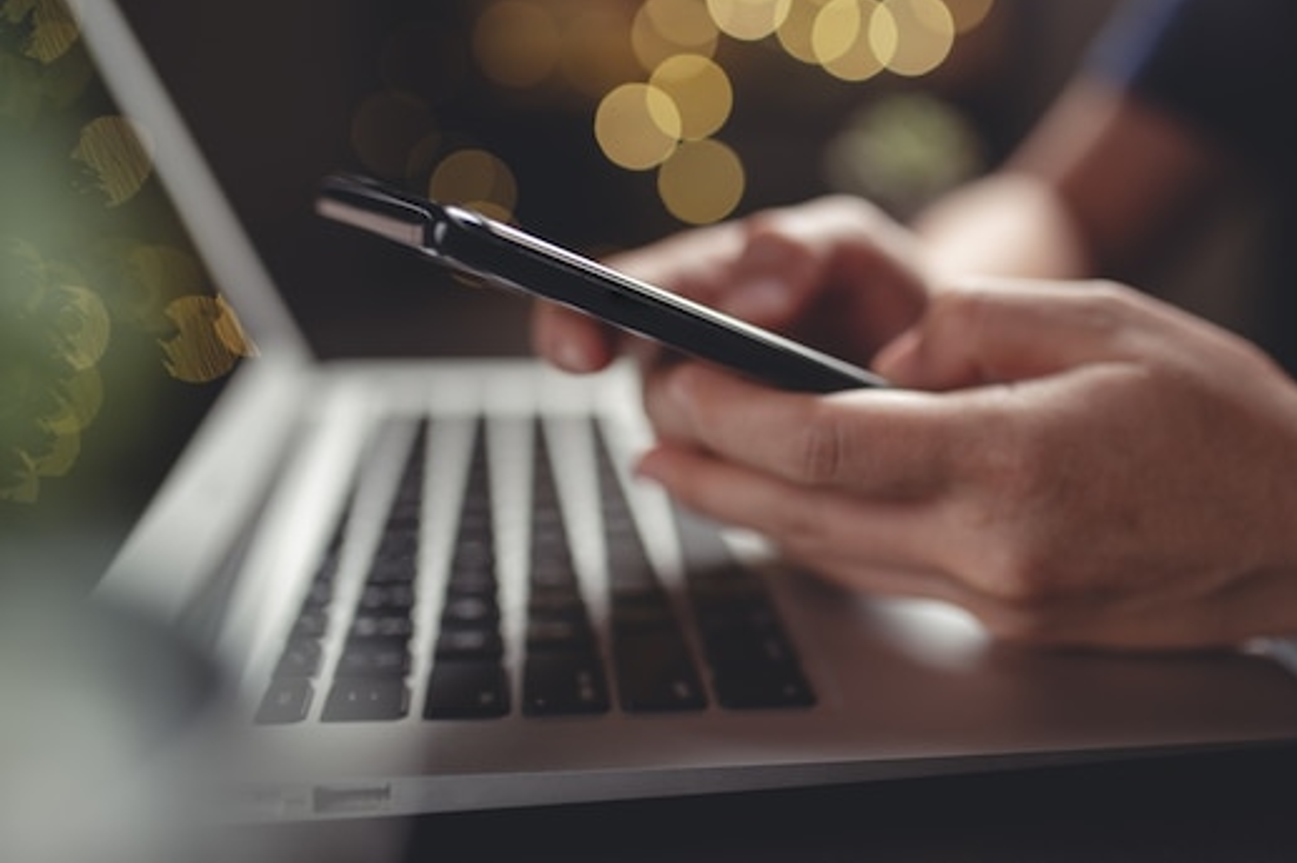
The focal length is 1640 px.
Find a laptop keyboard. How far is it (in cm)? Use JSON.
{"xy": [558, 618], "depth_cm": 36.9}
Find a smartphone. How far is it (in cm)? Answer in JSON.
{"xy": [583, 284], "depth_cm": 33.7}
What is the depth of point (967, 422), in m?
0.370
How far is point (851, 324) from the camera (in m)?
0.528
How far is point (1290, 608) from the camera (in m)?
0.379
